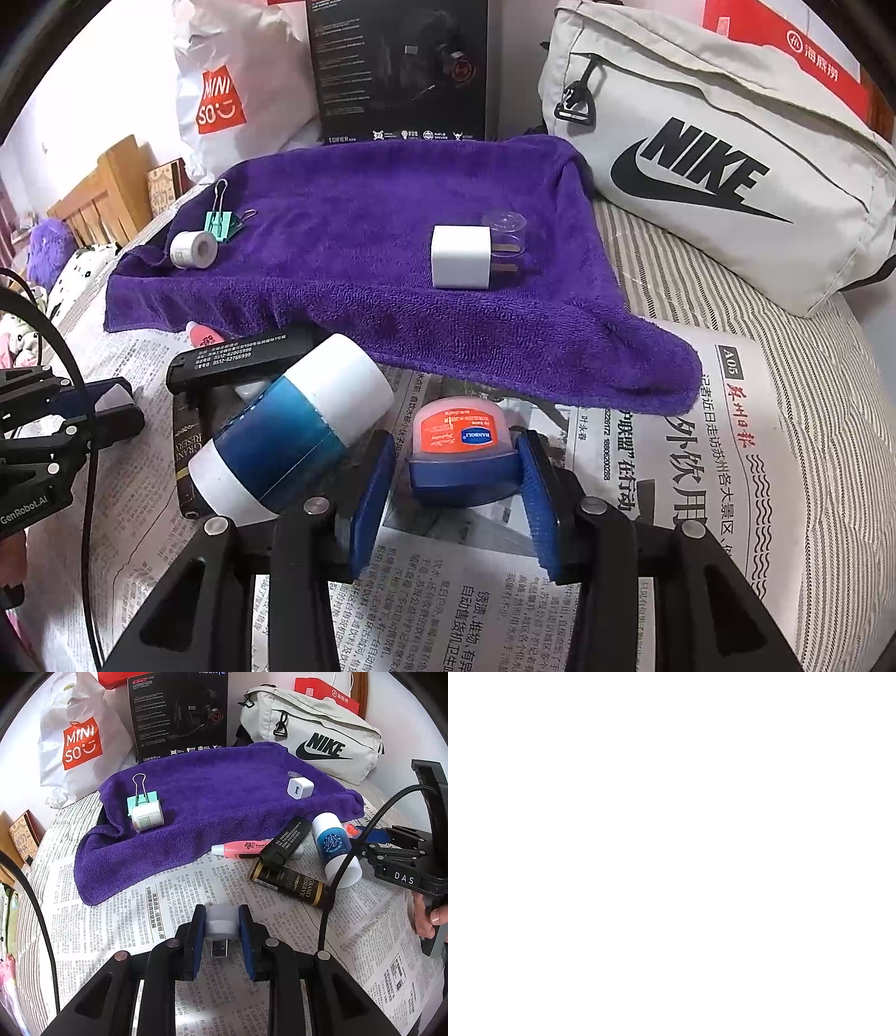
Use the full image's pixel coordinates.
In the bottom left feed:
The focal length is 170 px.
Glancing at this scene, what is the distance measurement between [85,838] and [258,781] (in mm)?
250

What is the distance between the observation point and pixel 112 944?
109mm

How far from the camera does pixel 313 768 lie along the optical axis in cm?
23.3

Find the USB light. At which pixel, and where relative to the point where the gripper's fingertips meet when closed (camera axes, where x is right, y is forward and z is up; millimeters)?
(221, 924), offset (0, -29, -1)

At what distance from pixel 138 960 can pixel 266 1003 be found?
83mm

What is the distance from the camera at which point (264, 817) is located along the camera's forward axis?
0.492 feet

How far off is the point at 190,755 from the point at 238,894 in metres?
0.258

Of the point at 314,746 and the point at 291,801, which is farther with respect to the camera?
the point at 314,746

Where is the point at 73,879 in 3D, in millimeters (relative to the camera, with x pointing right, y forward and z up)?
(-166, 139, -14)

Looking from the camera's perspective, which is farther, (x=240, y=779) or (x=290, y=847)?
(x=240, y=779)

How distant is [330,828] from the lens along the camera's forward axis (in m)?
0.141

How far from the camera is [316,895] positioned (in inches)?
4.87

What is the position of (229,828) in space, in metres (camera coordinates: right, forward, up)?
(0.007, 0.147, 0.033)

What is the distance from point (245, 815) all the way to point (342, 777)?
362mm

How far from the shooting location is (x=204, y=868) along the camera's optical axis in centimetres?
15.3

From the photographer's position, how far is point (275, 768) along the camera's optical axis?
28.4 centimetres

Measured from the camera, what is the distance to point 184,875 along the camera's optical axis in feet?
0.486

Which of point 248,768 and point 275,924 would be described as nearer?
point 275,924
